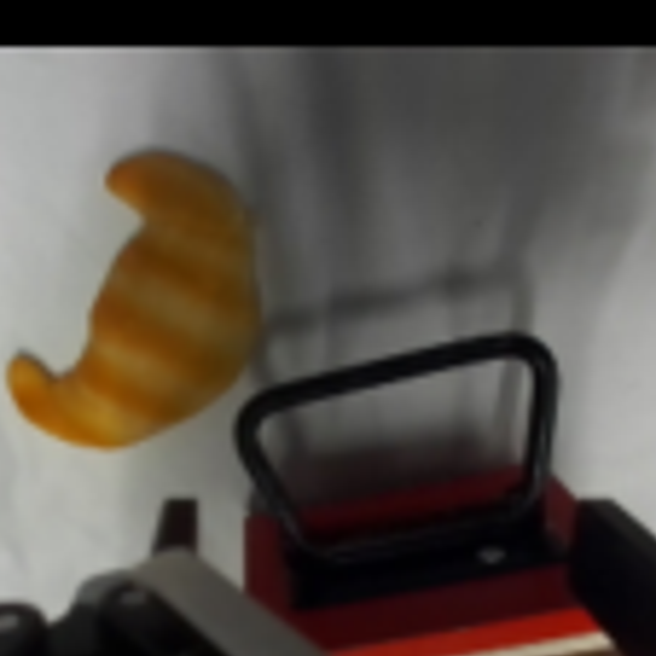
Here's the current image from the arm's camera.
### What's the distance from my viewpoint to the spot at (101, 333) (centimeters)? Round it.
~23 cm.

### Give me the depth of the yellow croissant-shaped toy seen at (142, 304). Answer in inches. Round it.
~9 in.

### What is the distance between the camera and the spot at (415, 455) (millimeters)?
~274 mm.

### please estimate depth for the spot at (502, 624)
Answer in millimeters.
~206 mm.

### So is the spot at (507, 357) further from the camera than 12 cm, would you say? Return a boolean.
True

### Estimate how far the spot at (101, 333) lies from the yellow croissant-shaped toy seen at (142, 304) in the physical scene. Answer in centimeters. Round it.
~2 cm.

